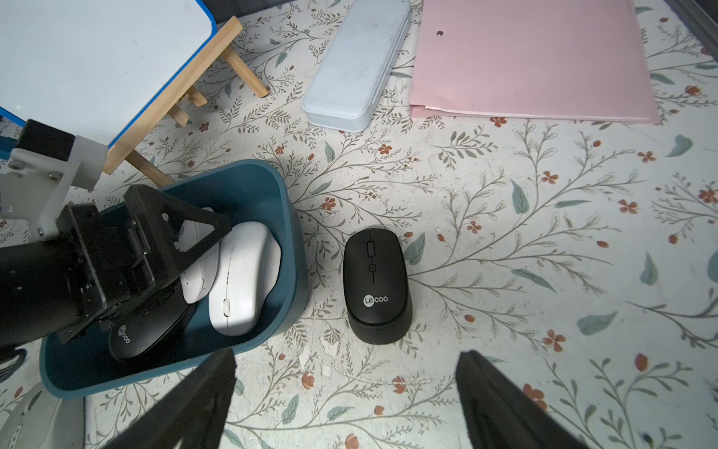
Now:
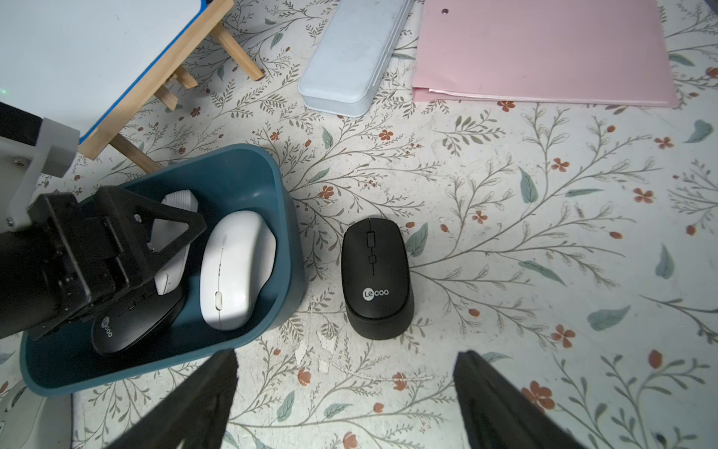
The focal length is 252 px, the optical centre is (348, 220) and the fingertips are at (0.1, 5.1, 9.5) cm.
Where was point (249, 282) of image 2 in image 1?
[256, 289]
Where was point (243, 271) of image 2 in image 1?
[250, 279]
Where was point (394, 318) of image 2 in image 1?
[393, 324]
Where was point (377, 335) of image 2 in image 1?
[378, 340]
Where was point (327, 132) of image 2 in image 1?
[329, 146]
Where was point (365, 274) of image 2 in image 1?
[366, 281]
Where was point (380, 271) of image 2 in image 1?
[379, 279]
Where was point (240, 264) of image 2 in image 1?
[247, 272]
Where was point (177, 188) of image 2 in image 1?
[187, 200]
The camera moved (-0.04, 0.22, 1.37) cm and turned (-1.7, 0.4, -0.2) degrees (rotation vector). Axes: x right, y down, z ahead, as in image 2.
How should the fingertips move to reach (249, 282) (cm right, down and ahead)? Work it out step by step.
In image 1: (256, 289)
Lens distortion: small
With the camera's turn undone = (256, 289) rotated by (1.7, -0.4, 0.2) degrees = (254, 281)
Shift in x = 254 - 249 = 5 px, too small to triangulate
Depth by eye ≈ 23.2 cm
Right of the camera ≈ -9.0 cm
Down from the camera ≈ 5.4 cm
Offset = (right, down, depth) - fingertips = (-9.0, 5.4, 23.2) - (0.1, 5.1, 9.5) = (-9.1, 0.3, 13.7) cm
Would the fingertips close on that exact spot? no
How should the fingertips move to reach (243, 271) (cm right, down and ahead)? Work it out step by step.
In image 1: (250, 279)
Lens distortion: small
With the camera's turn undone = (250, 279) rotated by (1.7, -0.4, 0.2) degrees = (248, 271)
Shift in x = 248 - 243 = 5 px, too small to triangulate
Depth by eye ≈ 23.1 cm
Right of the camera ≈ -9.6 cm
Down from the camera ≈ 4.4 cm
Offset = (right, down, depth) - fingertips = (-9.6, 4.4, 23.1) - (0.1, 5.1, 9.5) = (-9.7, -0.7, 13.6) cm
Would the fingertips close on that exact spot? no
